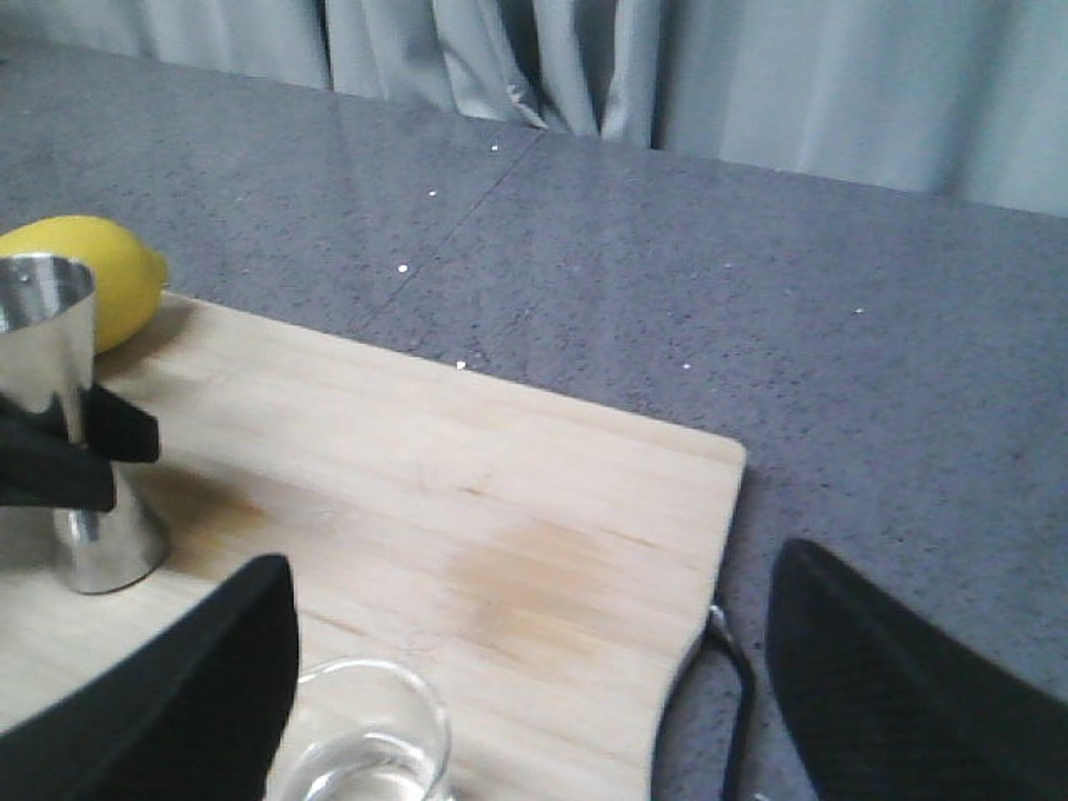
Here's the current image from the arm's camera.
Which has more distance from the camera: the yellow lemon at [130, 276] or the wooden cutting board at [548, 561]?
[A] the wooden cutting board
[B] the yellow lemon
[B] the yellow lemon
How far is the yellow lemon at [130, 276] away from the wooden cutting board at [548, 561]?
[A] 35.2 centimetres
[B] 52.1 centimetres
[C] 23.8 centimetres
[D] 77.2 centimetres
[C] 23.8 centimetres
